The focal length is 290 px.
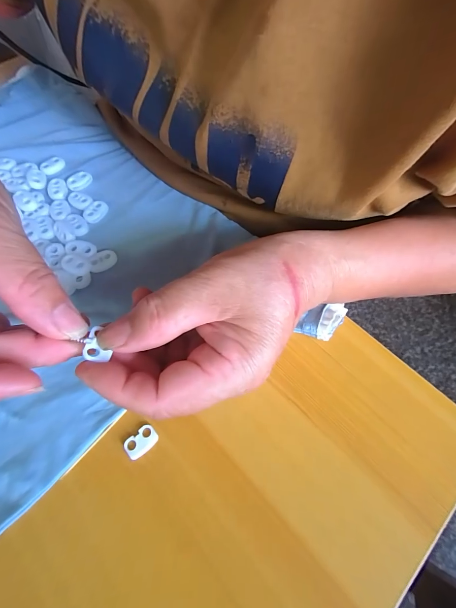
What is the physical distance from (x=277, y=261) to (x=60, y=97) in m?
0.340

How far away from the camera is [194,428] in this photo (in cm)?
17.1

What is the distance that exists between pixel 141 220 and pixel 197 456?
18.2 centimetres

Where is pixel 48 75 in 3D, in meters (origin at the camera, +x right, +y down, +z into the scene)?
(-0.202, -0.257, 0.324)

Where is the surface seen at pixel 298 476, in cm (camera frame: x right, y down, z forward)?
(3.9, 9.6, 16.0)

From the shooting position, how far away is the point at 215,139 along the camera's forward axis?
15.8 centimetres

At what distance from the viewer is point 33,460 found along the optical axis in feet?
0.531

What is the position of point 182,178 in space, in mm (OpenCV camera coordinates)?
(-38, -105, 241)

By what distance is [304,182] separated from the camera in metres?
0.162

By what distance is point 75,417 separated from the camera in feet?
0.560

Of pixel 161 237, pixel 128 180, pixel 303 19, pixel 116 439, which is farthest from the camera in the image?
pixel 128 180

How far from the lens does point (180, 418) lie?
173 millimetres

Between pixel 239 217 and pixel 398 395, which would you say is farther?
pixel 239 217

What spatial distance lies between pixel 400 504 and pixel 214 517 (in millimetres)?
99

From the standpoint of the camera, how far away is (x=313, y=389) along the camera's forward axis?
0.591 ft

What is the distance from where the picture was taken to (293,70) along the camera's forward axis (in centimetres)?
12.5

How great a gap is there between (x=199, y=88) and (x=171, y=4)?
0.036 meters

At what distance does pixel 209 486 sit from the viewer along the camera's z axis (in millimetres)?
159

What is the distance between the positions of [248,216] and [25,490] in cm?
22.9

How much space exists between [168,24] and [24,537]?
274 mm

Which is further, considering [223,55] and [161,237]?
[161,237]

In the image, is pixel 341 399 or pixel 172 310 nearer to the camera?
pixel 172 310

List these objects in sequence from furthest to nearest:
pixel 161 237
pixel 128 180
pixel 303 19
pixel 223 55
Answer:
pixel 128 180 → pixel 161 237 → pixel 223 55 → pixel 303 19
